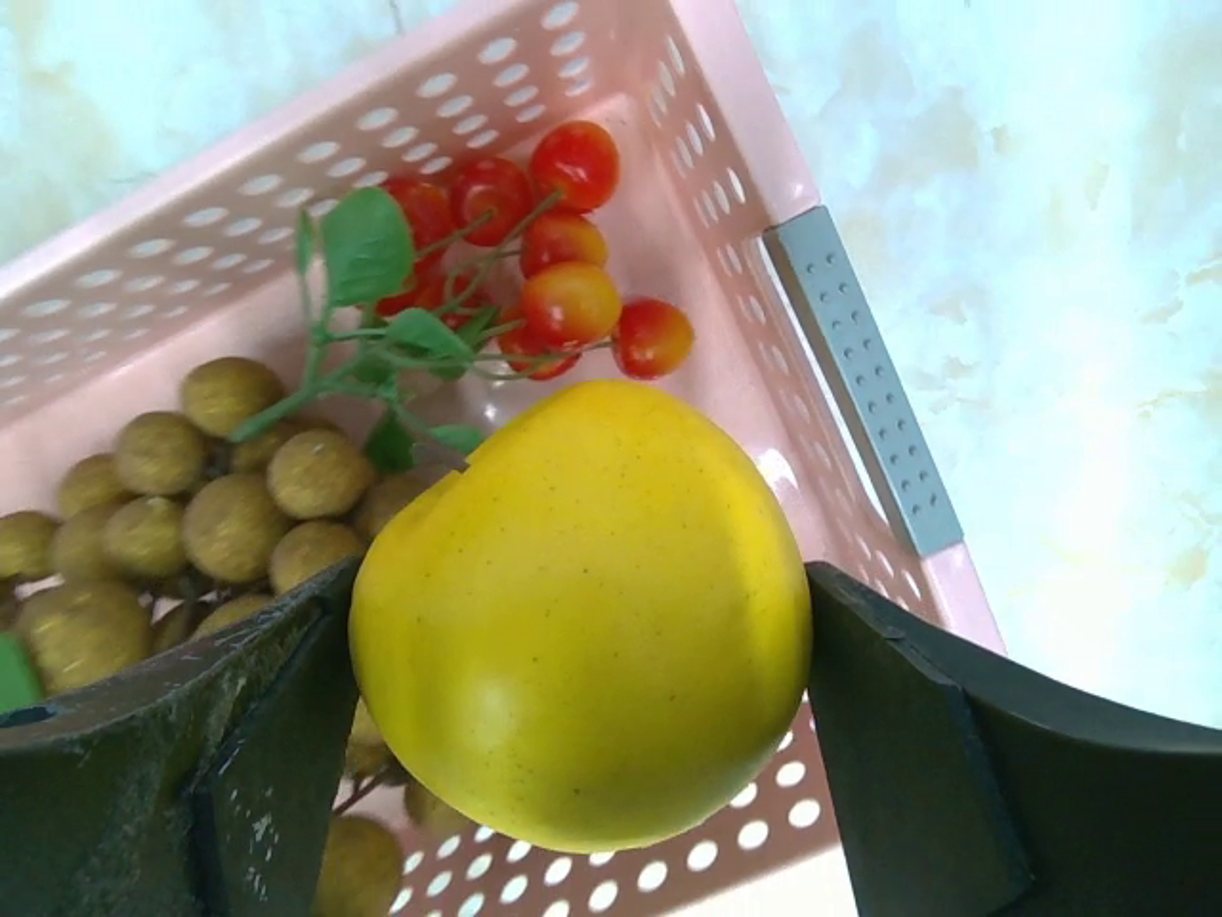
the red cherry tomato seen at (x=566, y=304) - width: 2.5 cm
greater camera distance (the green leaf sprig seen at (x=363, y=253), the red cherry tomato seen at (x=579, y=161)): The red cherry tomato
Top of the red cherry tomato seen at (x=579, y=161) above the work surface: 2.6 cm
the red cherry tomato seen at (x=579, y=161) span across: 2.4 cm
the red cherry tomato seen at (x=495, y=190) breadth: 2.3 cm
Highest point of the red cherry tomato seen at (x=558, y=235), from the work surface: 2.9 cm
